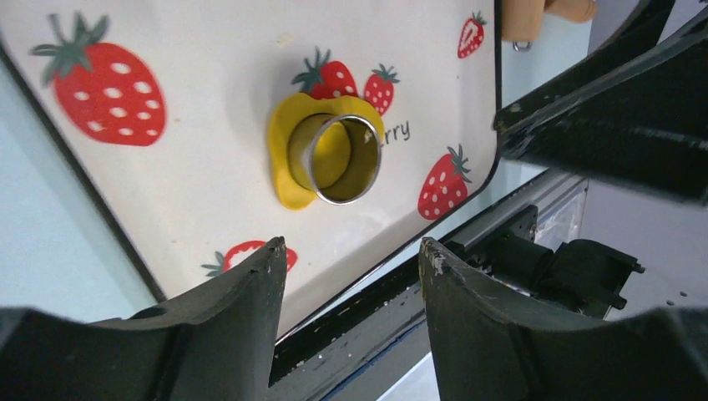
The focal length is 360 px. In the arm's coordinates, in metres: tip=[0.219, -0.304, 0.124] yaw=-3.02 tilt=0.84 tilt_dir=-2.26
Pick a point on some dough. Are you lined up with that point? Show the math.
Dough: at (284, 168)
Spot straight below the gripper: (242, 186)
Gap right in the picture ≈ 0.029 m
Gap up in the picture ≈ 0.009 m
Picture right, in the arm's axes = (cos(yaw), sin(yaw)) = (cos(-3.02), sin(-3.02)) = (-0.993, -0.121)
Picture up, in the arm's axes = (-sin(yaw), cos(yaw)) = (0.121, -0.993)
Move = gap right × picture right + gap up × picture up = 0.029 × (-0.993, -0.121) + 0.009 × (0.121, -0.993) = (-0.028, -0.012) m
Target = tip + move = (0.219, -0.304) + (-0.028, -0.012) = (0.191, -0.316) m
Distance to move = √((-0.028)² + (-0.012)²) = 0.030 m
Lined up (within 0.02 m)? 0.030 ≥ 0.02, so no
